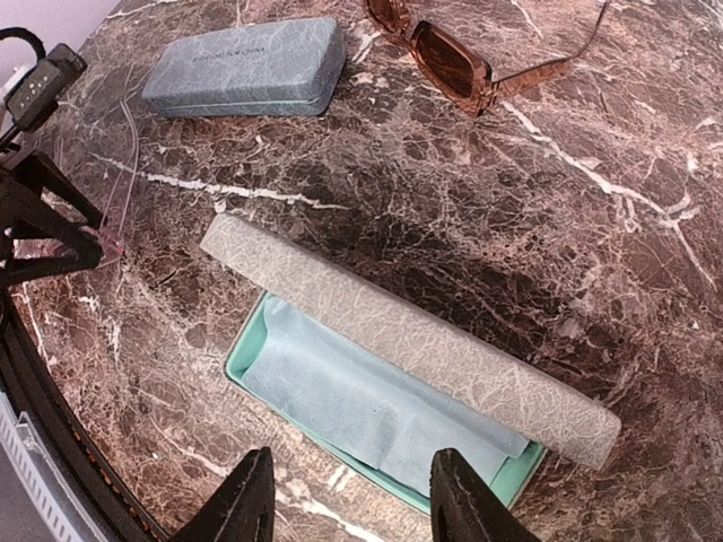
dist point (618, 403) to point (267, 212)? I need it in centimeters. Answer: 22.6 cm
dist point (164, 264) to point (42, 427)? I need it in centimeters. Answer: 20.5 cm
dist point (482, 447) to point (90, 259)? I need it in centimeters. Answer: 24.5 cm
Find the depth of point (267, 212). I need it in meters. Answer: 0.233 m
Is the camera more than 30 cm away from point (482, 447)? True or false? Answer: False
